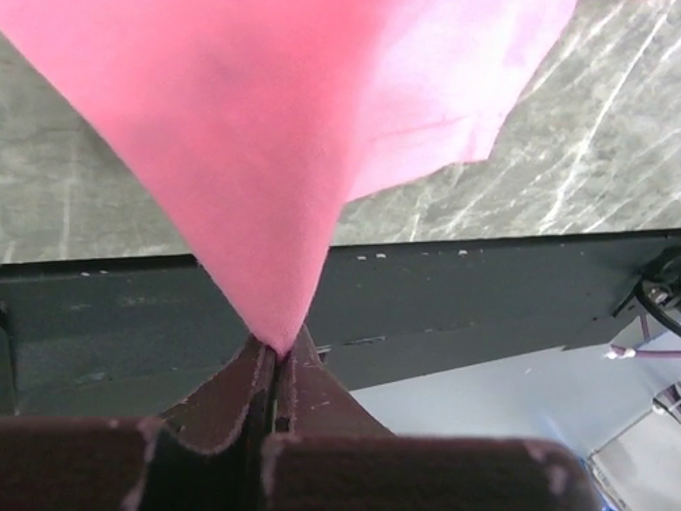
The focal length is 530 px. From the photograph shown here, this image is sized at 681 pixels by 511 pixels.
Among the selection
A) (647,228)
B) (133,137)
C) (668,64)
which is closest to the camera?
(133,137)

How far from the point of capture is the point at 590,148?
10.63 inches

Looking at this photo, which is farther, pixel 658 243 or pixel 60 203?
pixel 658 243

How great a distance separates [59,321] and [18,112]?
9.0cm

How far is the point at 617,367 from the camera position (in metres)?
0.575

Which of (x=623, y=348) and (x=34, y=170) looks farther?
(x=623, y=348)

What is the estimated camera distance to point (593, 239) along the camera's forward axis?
34.1 centimetres

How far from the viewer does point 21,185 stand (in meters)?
0.158

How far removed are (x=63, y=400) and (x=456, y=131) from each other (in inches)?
8.12

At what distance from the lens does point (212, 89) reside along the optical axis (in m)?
0.150

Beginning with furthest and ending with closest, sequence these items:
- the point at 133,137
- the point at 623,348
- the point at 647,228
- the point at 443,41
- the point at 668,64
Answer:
the point at 623,348 → the point at 647,228 → the point at 668,64 → the point at 443,41 → the point at 133,137

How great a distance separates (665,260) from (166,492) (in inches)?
17.04

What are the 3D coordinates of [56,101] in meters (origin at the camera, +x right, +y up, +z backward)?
(-0.080, 0.044, -0.145)

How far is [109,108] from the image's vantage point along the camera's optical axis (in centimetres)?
14.5

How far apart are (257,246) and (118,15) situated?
0.230ft

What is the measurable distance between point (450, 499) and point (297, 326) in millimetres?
104

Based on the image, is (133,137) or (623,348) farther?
(623,348)

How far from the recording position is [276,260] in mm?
154

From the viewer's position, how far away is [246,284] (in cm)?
14.9

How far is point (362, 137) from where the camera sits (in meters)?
0.189

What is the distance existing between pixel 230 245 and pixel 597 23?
167 millimetres

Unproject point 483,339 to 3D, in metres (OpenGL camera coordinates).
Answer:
(0.098, -0.058, -0.372)

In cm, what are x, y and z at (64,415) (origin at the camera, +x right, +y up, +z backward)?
(-12.9, -7.5, -23.8)
